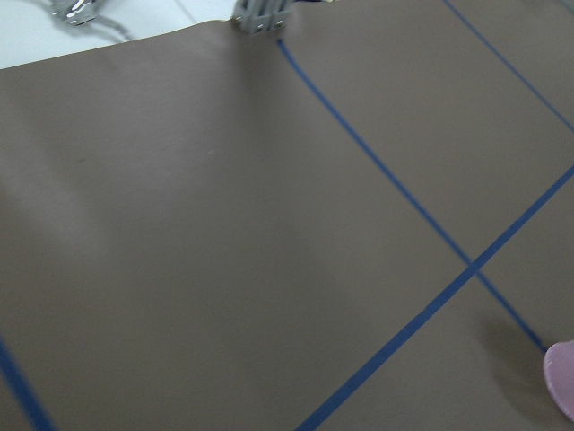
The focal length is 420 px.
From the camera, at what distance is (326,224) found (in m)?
0.414

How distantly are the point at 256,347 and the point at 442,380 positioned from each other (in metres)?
0.177

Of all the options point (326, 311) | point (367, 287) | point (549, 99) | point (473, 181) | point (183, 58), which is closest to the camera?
point (326, 311)

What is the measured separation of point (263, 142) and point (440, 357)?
0.895 feet

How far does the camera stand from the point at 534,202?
0.544m

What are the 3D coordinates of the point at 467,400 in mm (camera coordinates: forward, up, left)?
(376, -166, -164)

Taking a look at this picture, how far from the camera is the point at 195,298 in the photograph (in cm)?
33.6

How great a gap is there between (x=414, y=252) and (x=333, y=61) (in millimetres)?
270

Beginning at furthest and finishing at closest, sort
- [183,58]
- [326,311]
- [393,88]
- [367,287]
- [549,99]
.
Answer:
[549,99], [393,88], [183,58], [367,287], [326,311]

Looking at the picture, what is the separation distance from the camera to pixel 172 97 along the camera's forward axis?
42.3 cm

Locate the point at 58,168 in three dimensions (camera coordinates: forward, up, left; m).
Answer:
(0.348, 0.041, 0.191)

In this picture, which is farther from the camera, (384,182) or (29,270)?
(384,182)

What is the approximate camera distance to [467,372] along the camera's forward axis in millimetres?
390

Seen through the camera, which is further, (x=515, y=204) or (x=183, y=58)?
(x=515, y=204)

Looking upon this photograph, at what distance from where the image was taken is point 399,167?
1.603 feet

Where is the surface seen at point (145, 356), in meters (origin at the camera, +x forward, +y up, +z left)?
(0.305, -0.102, 0.104)

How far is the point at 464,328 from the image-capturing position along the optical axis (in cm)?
41.3

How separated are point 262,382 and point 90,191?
210 millimetres

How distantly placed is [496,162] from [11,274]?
55.4cm

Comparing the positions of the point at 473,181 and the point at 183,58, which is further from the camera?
the point at 473,181

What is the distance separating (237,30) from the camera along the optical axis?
501 mm

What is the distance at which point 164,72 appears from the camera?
435 mm

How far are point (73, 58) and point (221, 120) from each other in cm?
15.3
